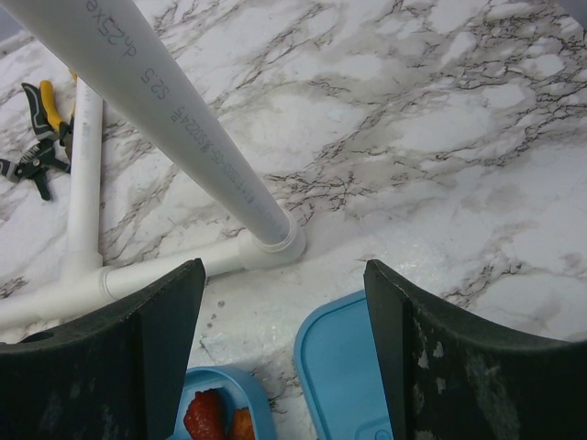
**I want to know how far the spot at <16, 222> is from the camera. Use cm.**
37.5 centimetres

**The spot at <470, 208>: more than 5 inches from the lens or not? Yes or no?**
yes

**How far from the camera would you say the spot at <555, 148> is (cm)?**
27.3 centimetres

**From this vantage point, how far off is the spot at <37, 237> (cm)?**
36.2 centimetres

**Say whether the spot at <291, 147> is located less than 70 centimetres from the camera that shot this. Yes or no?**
yes

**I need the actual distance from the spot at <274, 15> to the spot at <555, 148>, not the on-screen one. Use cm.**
29.8 centimetres

